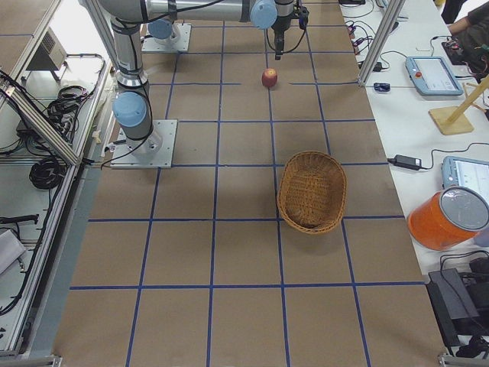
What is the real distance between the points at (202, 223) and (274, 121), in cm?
57.5
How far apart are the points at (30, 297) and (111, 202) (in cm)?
98.6
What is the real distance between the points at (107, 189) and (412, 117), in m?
1.457
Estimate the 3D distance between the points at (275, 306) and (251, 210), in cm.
34.4
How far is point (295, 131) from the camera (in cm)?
126.8
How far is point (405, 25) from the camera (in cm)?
178.1
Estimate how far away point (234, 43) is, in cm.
157.6
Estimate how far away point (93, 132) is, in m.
2.237
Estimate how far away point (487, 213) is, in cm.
92.8
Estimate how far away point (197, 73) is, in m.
1.457
